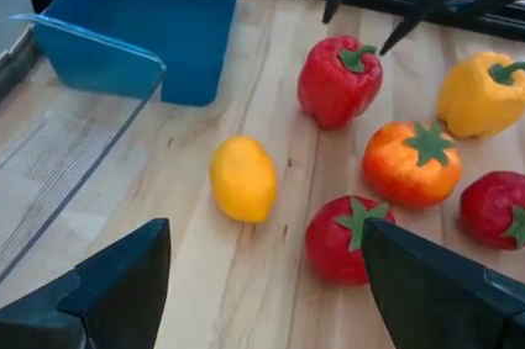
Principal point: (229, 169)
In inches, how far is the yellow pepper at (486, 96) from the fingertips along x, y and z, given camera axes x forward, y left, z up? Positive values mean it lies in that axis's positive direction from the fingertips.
(10.6, -9.3, 3.5)
